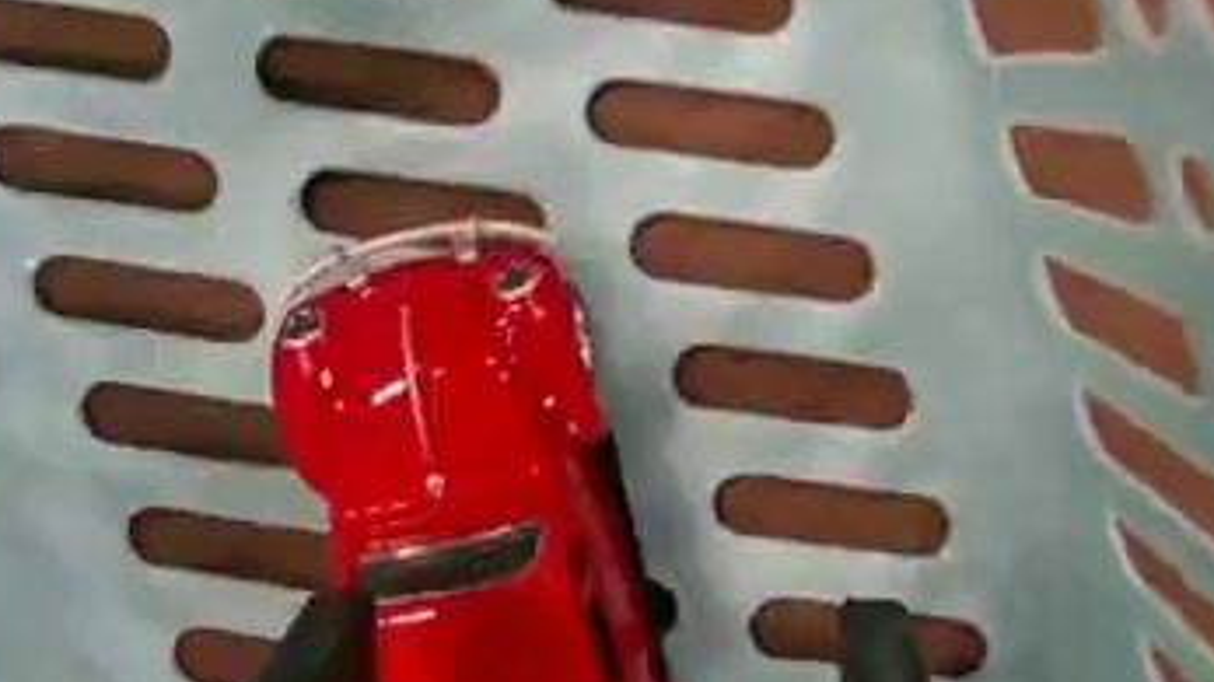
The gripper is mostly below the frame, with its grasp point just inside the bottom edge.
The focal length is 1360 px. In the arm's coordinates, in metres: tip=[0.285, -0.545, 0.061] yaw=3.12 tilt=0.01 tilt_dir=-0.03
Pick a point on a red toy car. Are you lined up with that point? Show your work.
Red toy car: pixel (477, 589)
Where the gripper would land: (633, 539)
Error right in the image ≈ -0.019 m
Error up in the image ≈ -0.001 m
Image right, in the arm's axes = (cos(yaw), sin(yaw)) = (cos(3.12), sin(3.12)) = (-1.000, 0.022)
Image up, in the arm's axes = (-sin(yaw), cos(yaw)) = (-0.022, -1.000)
Move = error right * image right + error up * image up = -0.019 * (-1.000, 0.022) + (-0.001) * (-0.022, -1.000) = (0.019, 0.001) m
Target = tip + move = (0.285, -0.545) + (0.019, 0.001) = (0.304, -0.544) m
Length of the move = sqrt(0.019^2 + 0.001^2) = 0.019 m
Lined up (within 0.02 m)? 0.019 < 0.02, so yes
